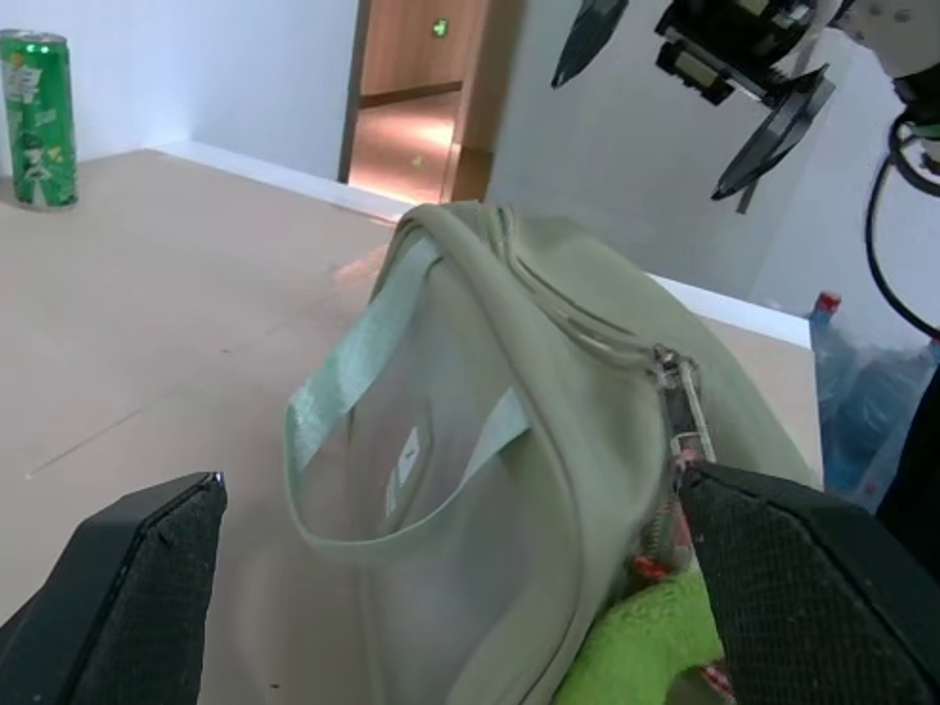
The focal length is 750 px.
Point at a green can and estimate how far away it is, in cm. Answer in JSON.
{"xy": [35, 57], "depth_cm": 59.8}
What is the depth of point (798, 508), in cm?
7.7
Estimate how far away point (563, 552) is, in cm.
17.7
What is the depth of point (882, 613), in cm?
6.4
